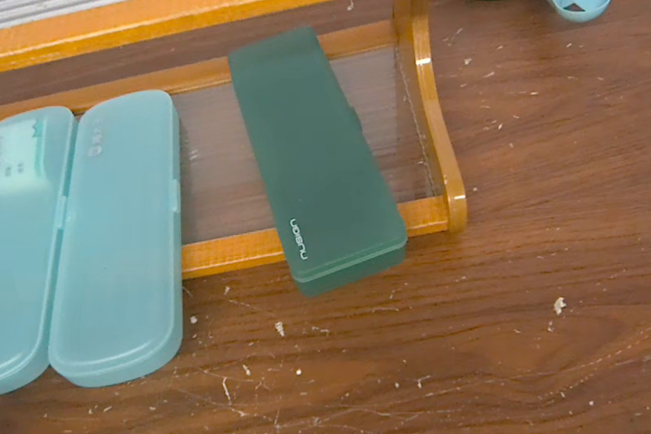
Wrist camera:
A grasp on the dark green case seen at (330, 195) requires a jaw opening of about seven centimetres.
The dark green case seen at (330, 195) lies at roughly thirty-four centimetres from the camera.
